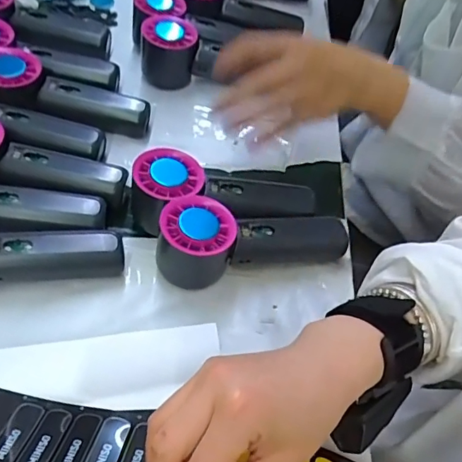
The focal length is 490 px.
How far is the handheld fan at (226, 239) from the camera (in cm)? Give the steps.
Endpoints: (157, 243), (348, 241)
Physical span ≈ 15.6 cm
Span in pixels = √((348 − 157)² + (243 − 241)²) = 191 px
Distance from the camera = focal length × physical span / span in pixels = 490 × 15.6 / 191 = 40.0 cm
